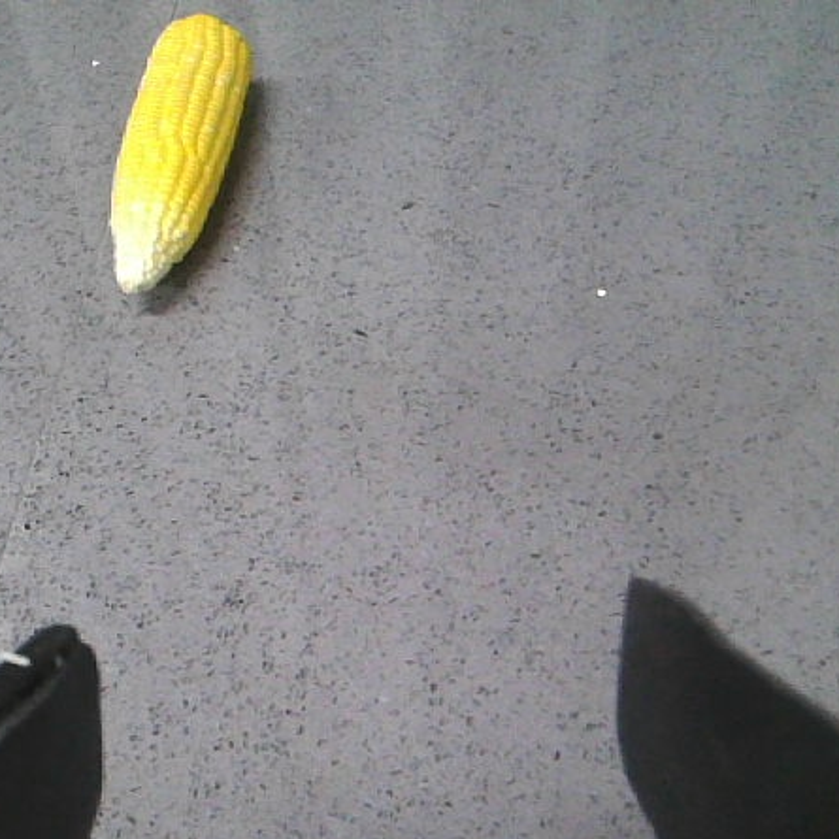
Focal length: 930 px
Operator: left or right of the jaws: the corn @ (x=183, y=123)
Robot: Left
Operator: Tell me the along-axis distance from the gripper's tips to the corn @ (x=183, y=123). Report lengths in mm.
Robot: 346mm
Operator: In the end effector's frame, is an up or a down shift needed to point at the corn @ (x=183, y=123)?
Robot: Up
